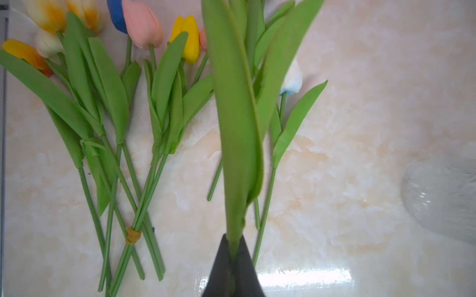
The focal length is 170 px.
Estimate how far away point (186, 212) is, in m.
0.205
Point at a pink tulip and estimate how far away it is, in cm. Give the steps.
Pixel: (142, 24)
Edges: (126, 26), (158, 19)
Span in the image = sqrt((158 - 126)**2 + (26 - 19)**2) = 33 px
Physical span ~ 3.3 cm
Depth = focal length * physical span / span in the image = 170 * 3.3 / 33 = 17.0 cm
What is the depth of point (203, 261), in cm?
20.2
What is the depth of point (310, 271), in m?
0.201
